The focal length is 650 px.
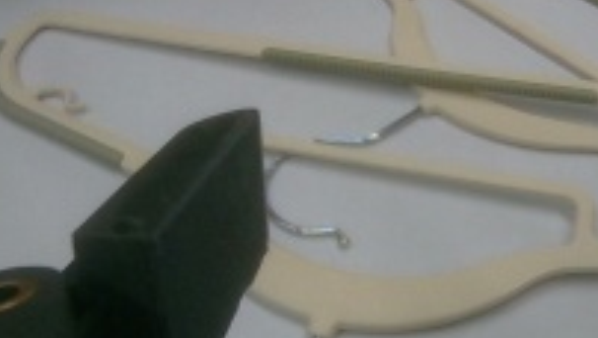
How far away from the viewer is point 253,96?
0.292 meters

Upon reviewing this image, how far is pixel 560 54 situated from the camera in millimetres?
280

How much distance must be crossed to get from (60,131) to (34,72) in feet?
0.164

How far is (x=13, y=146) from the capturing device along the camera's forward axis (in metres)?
0.291

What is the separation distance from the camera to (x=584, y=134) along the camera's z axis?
0.800ft

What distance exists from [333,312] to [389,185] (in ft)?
0.187

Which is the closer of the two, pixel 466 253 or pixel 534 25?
pixel 466 253

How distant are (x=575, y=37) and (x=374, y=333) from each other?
0.178 metres

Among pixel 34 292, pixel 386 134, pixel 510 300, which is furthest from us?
pixel 386 134

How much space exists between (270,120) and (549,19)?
0.147 m

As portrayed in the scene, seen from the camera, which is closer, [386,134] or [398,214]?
[398,214]

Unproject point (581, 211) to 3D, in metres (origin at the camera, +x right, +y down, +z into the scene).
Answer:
(0.101, 0.016, 0.220)

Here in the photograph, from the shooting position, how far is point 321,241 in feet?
0.764

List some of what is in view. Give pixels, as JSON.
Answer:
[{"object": "hangers", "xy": [513, 84]}]

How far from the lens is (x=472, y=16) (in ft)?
1.019

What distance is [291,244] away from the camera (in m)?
0.235

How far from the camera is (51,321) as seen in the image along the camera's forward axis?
0.213ft

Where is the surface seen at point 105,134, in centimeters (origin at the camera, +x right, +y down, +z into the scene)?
(-7.8, -1.5, 28.6)
